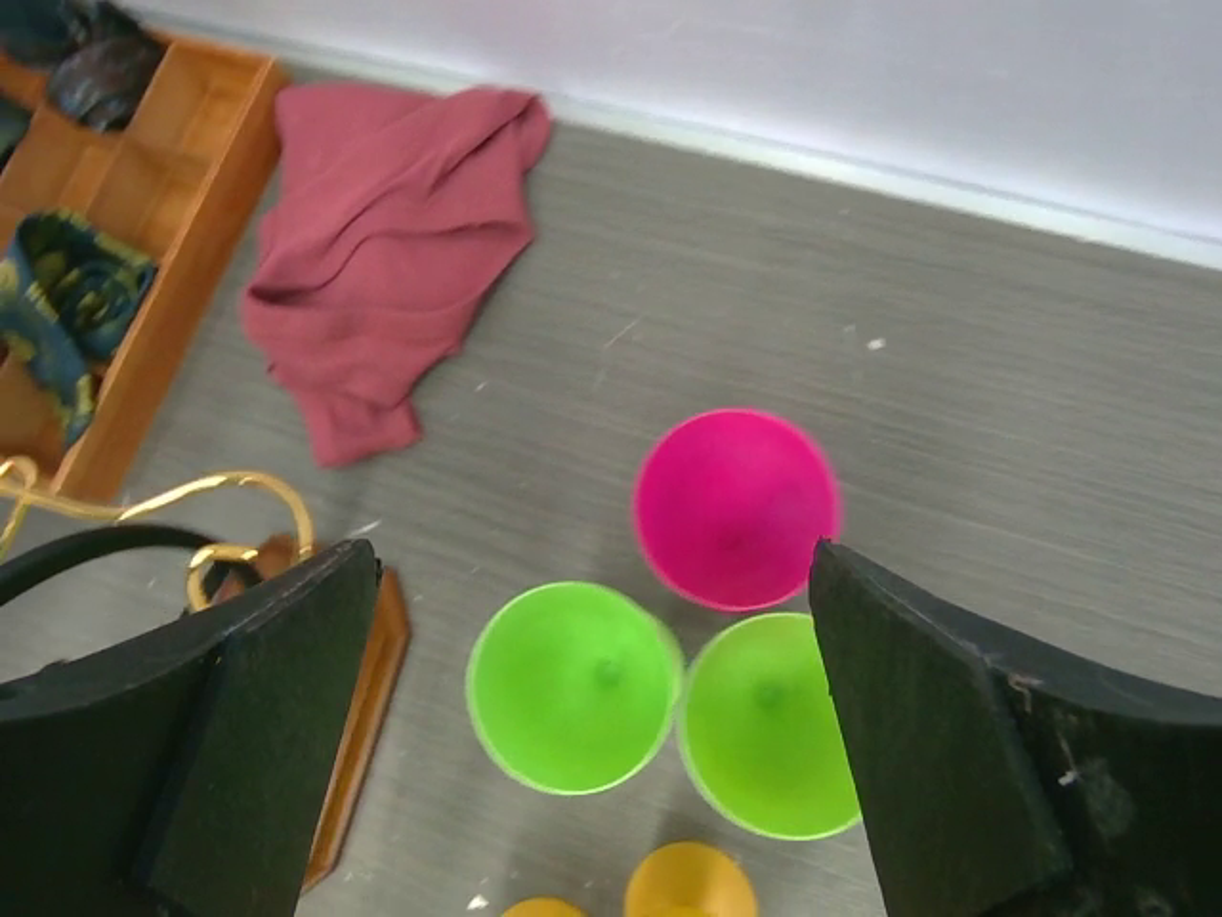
Prompt: For a 9 centimetres opening, is the red cloth narrow enough?
Response: no

Prompt: Need to know how long the red cloth is before moving on.
Response: Somewhere around 27.3 centimetres.

Prompt: What's the straight distance from the red cloth at x=401, y=218 over to the orange tray at x=172, y=186?
Response: Approximately 21.7 centimetres.

Prompt: Give me the range from the camera to the red cloth.
Response: 52.1 centimetres from the camera.

